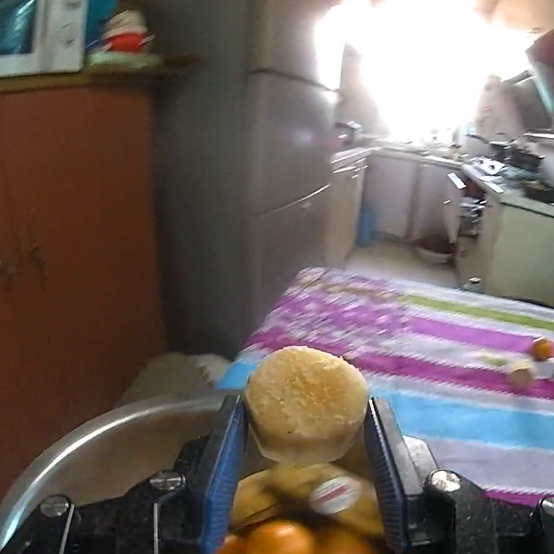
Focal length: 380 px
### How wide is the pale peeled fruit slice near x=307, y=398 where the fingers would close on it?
approx. 0.036 metres

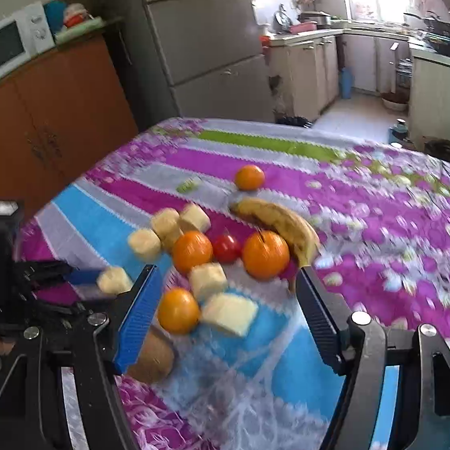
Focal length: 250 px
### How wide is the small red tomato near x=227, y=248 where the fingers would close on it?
approx. 0.027 metres

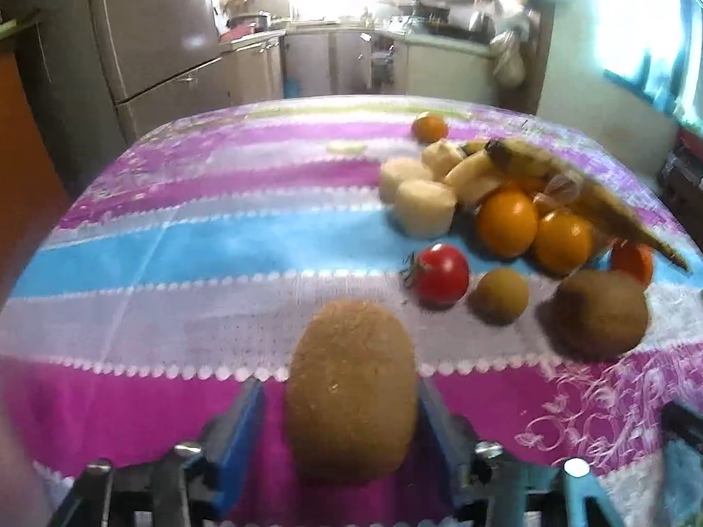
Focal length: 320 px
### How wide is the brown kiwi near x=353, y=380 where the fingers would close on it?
approx. 0.042 metres

